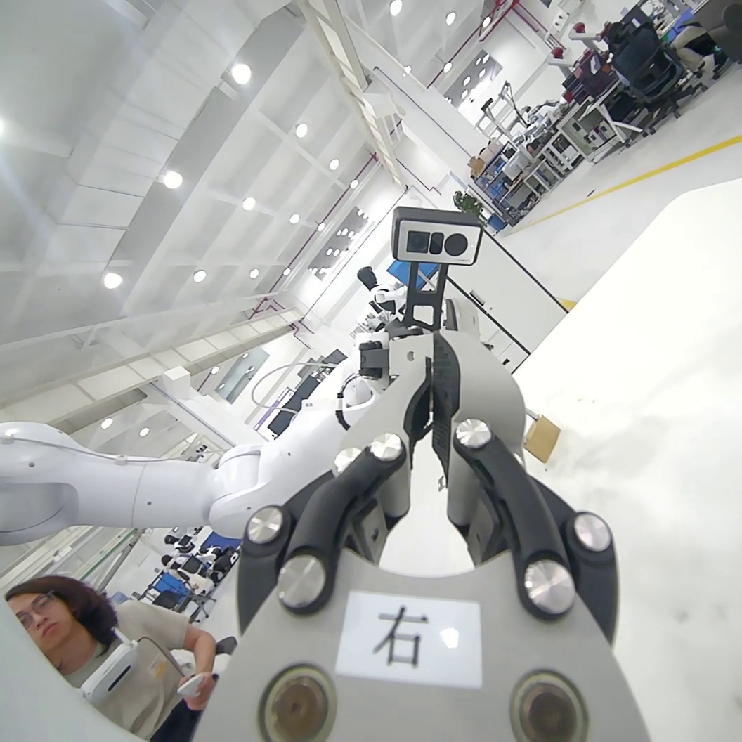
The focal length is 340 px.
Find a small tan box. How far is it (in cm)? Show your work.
Pixel: (542, 436)
Opposite edges: (533, 455), (550, 421)
Size in pixels = sqrt((550 - 533)^2 + (455 - 421)^2) = 38 px
True size ≈ 4.6 cm
Distance = focal length * true size / size in pixels = 340 * 4.6 / 38 = 41.2 cm
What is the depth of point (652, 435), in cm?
28.4
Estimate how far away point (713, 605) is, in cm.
16.6
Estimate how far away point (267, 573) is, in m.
0.07
